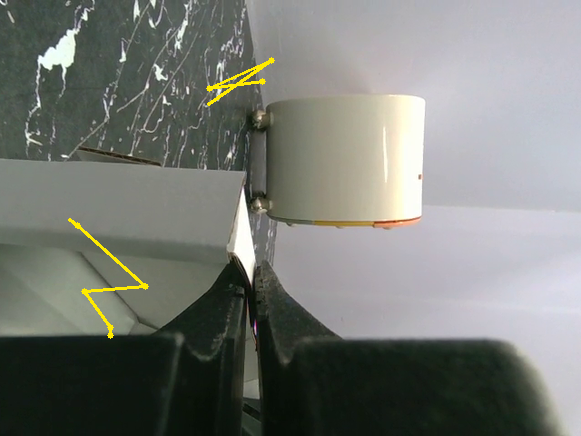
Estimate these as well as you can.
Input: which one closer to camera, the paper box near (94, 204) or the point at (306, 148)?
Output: the paper box near (94, 204)
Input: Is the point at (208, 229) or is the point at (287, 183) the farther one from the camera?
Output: the point at (287, 183)
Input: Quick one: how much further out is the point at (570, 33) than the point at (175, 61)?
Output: approximately 0.271 metres
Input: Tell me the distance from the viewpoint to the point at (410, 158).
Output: approximately 0.544 metres
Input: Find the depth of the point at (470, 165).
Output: approximately 0.816 metres
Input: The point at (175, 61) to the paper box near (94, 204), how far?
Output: approximately 0.206 metres
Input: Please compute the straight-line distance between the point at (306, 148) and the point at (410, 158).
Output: approximately 0.141 metres
